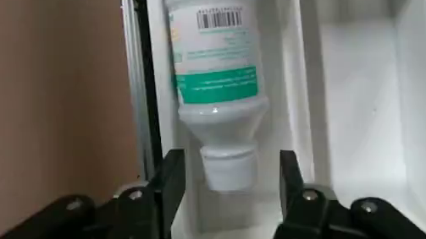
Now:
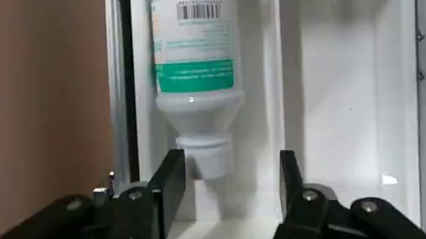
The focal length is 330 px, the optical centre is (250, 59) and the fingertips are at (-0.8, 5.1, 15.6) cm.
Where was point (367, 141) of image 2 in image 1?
[393, 141]
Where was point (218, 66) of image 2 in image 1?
[241, 74]
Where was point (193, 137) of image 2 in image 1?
[218, 147]
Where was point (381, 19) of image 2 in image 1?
[404, 15]
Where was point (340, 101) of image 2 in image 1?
[364, 102]
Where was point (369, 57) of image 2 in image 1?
[392, 56]
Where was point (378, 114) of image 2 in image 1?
[403, 113]
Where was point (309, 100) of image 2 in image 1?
[332, 103]
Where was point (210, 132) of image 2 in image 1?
[235, 142]
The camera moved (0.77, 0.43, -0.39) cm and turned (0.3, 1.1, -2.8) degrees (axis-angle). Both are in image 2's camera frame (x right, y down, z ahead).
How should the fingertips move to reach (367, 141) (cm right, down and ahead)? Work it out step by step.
Match in image 1: (393, 141)
Lens distortion: small
Without the rotation = (393, 141) rotated by (-0.3, -1.1, 2.8) degrees = (382, 149)
Shift in x = 382 - 367 = 15 px
Pixels from centre = 382 - 250 = 132 px
Depth = (focal length * move right - pixels from centre * move ahead) / shift = (330 * 0.77 - 132 * (-0.39)) / 15 = (254.1 - (-51.48)) / 15 = 305.58 / 15 = 20.4 cm
Right of the camera = (x - centre x) * depth / focal length = (367 - 250) * 20.4 / 330 = 7.2 cm
Down from the camera = (y - centre y) * depth / focal length = (141 - 59) * 20.4 / 330 = 5.1 cm
Offset = (right, down, depth) - fingertips = (7.2, 5.1, 20.4) - (-0.8, 5.1, 15.6) = (8.0, 0.0, 4.8) cm
Between the fingers? no
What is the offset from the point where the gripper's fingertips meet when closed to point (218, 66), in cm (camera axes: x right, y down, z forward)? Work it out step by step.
Match in image 1: (241, 74)
Lens distortion: small
Without the rotation = (241, 74) rotated by (-0.3, -1.1, 2.8) degrees = (234, 75)
Shift in x = 234 - 218 = 16 px
Pixels from centre = 234 - 250 = -16 px
Depth = (focal length * move right - pixels from centre * move ahead) / shift = (330 * 0.77 - (-16) * (-0.39)) / 16 = (254.1 - 6.24) / 16 = 247.86 / 16 = 15.5 cm
Right of the camera = (x - centre x) * depth / focal length = (218 - 250) * 15.5 / 330 = -1.5 cm
Down from the camera = (y - centre y) * depth / focal length = (66 - 59) * 15.5 / 330 = 0.3 cm
Offset = (right, down, depth) - fingertips = (-1.5, 0.3, 15.5) - (-0.8, 5.1, 15.6) = (-0.7, -4.8, -0.1) cm
Between the fingers? no
